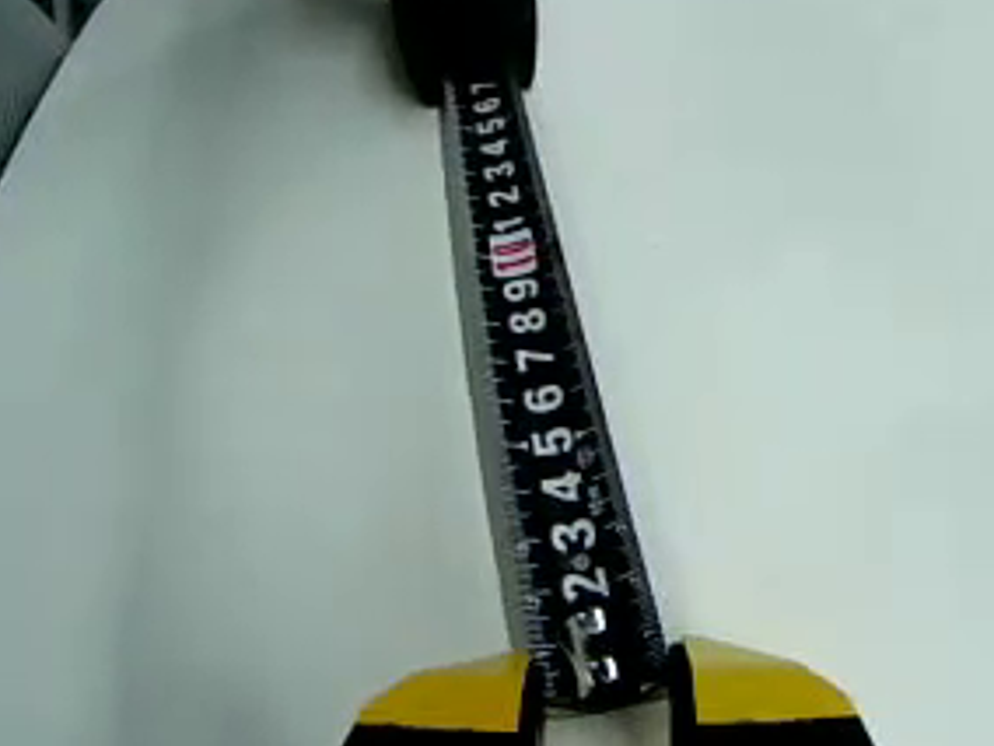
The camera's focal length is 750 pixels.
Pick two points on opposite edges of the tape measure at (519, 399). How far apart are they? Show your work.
Real size: about 2.4 cm
Edges: (479, 410), (594, 380)
Apparent size = sqrt((594 - 479)^2 + (410 - 380)^2) = 119 px
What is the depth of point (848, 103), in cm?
21.7
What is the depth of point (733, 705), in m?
0.082
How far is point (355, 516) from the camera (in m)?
0.147
